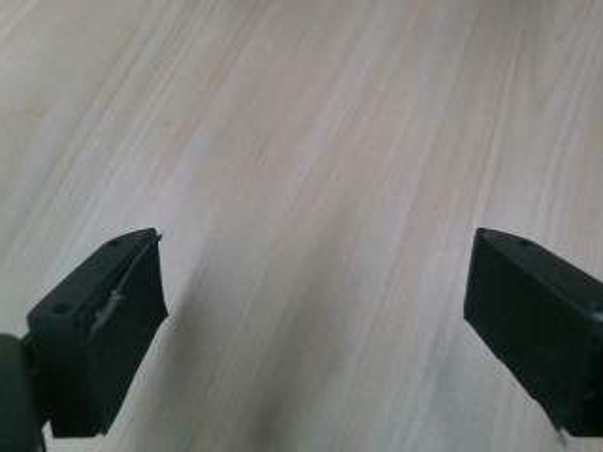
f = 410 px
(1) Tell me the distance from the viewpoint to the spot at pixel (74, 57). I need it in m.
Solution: 0.142m
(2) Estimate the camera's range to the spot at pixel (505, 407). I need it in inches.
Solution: 5.3in
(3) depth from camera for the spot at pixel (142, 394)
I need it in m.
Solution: 0.116m
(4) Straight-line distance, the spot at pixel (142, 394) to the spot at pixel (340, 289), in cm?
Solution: 6.9cm
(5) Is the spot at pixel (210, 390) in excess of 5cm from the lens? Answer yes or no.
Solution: yes
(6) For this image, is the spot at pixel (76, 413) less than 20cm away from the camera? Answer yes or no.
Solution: yes
